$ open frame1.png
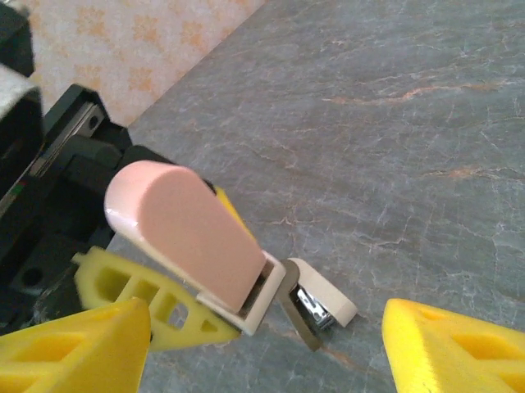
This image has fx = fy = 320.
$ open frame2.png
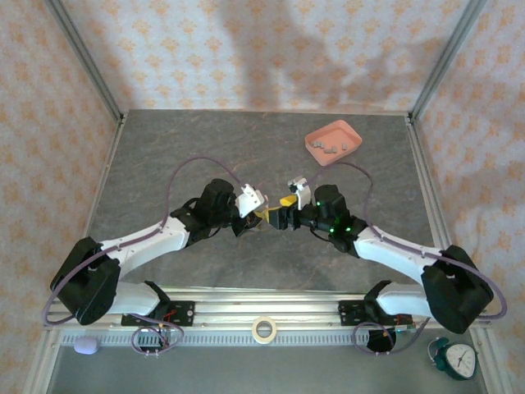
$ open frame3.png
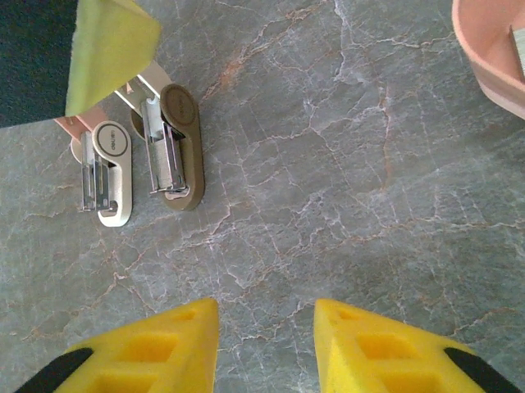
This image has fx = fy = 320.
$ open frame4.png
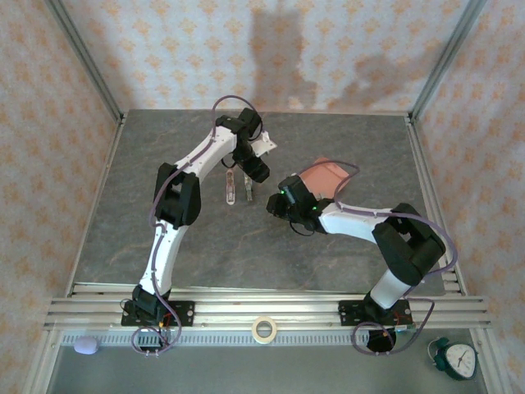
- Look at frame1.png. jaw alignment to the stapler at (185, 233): left by 2.2cm / up by 2.5cm
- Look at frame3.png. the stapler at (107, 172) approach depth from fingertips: 12.0cm
